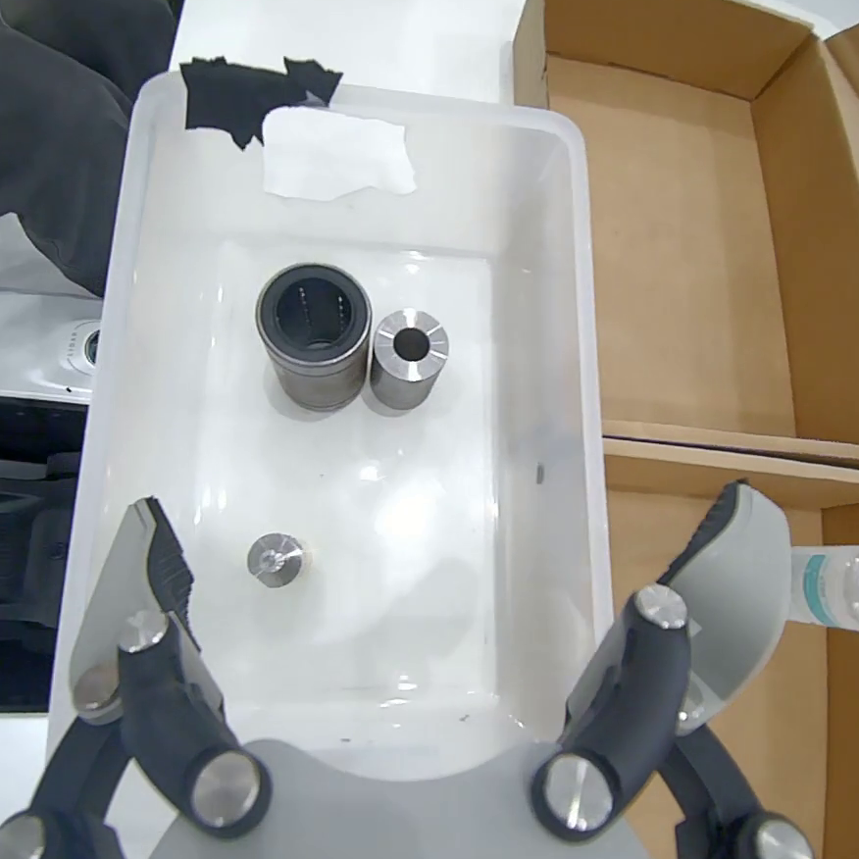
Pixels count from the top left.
Prompt: Could you tell me the width of the small round stud? Tell me briefly.
Response: Around 1.0 in across.

Prompt: Please tell me the depth of the small round stud as seen from the camera. Tell me briefly.
Response: Estimated at 8.3 in.

